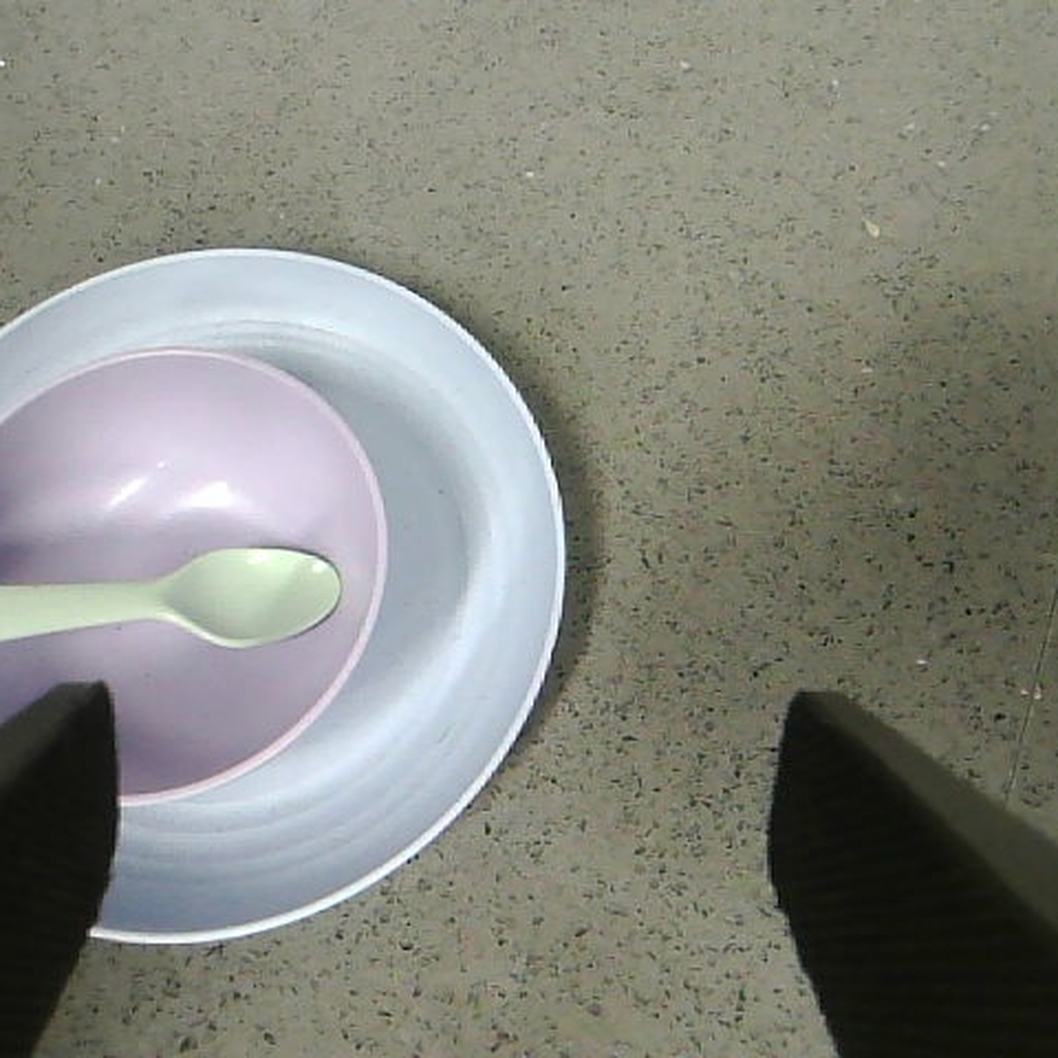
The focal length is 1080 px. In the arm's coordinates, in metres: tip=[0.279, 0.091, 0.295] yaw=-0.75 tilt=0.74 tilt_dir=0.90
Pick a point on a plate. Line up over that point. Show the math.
Plate: at (243, 858)
Spot straight below the gripper: (487, 859)
Error right in the image ≈ -0.069 m
Error up in the image ≈ -0.002 m
Image right, in the arm's axes = (cos(yaw), sin(yaw)) = (cos(-0.75), sin(-0.75)) = (0.732, -0.682)
Image up, in the arm's axes = (-sin(yaw), cos(yaw)) = (0.682, 0.732)
Move = error right × image right + error up × image up = -0.069 × (0.732, -0.682) + (-0.002) × (0.682, 0.732) = (-0.052, 0.046) m
New position = tip + move = (0.279, 0.091) + (-0.052, 0.046) = (0.227, 0.137) m
Length of the move = √((-0.052)² + 0.046²) = 0.069 m
Lined up before moving (within 0.02 m)? 0.069 ≥ 0.02, so no
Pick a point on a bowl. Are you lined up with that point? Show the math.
Bowl: at (159, 457)
Spot straight below the gripper: (487, 859)
Error right in the image ≈ -0.109 m
Error up in the image ≈ 0.124 m
Image right, in the arm's axes = (cos(yaw), sin(yaw)) = (cos(-0.75), sin(-0.75)) = (0.732, -0.682)
Image up, in the arm's axes = (-sin(yaw), cos(yaw)) = (0.682, 0.732)
Move = error right × image right + error up × image up = -0.109 × (0.732, -0.682) + 0.124 × (0.682, 0.732) = (0.005, 0.165) m
New position = tip + move = (0.279, 0.091) + (0.005, 0.165) = (0.284, 0.256) m
Length of the move = √(0.005² + 0.165²) = 0.165 m
Lined up (within 0.02 m)? 0.165 ≥ 0.02, so no
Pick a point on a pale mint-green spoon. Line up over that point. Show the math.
Pale mint-green spoon: at (243, 596)
Spot straight below the gripper: (487, 859)
Error right in the image ≈ -0.076 m
Error up in the image ≈ 0.076 m
Image right, in the arm's axes = (cos(yaw), sin(yaw)) = (cos(-0.75), sin(-0.75)) = (0.732, -0.682)
Image up, in the arm's axes = (-sin(yaw), cos(yaw)) = (0.682, 0.732)
Move = error right × image right + error up × image up = -0.076 × (0.732, -0.682) + 0.076 × (0.682, 0.732) = (-0.004, 0.107) m
New position = tip + move = (0.279, 0.091) + (-0.004, 0.107) = (0.275, 0.198) m
Length of the move = √((-0.004)² + 0.107²) = 0.107 m
Lined up before moving (within 0.02 m)? 0.107 ≥ 0.02, so no
